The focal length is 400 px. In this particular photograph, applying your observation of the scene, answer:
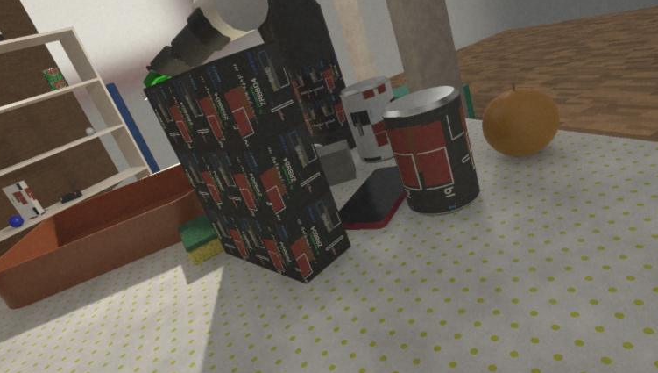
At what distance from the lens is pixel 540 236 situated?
1.009 ft

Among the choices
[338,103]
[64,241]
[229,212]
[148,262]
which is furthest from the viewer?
[64,241]

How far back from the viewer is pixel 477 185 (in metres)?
0.387

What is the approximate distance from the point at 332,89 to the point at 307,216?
35.2cm

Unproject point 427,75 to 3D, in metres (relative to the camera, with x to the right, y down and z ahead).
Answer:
(0.578, -0.654, 2.332)

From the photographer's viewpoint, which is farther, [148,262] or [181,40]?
[181,40]

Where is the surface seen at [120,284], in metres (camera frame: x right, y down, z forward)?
(-0.257, 0.121, 0.493)

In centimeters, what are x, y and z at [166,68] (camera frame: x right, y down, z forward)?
(-30.6, -22.2, 75.9)

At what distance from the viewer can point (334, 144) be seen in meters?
0.576

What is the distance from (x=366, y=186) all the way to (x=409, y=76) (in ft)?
6.890

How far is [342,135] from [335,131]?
0.014m

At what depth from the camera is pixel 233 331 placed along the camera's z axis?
330mm

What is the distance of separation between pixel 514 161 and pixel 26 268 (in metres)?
0.617

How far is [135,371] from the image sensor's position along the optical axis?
32.5 cm

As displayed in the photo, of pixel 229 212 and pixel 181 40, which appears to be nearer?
pixel 229 212

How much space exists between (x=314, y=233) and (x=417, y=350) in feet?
0.471

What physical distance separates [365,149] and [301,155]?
248mm

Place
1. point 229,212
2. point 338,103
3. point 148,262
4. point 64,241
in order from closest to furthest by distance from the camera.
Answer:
point 229,212 < point 148,262 < point 338,103 < point 64,241

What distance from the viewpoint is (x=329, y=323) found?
0.298 m

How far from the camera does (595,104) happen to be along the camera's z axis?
7.564 ft

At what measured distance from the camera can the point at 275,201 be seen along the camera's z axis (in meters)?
0.328

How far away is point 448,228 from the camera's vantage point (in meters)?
0.361
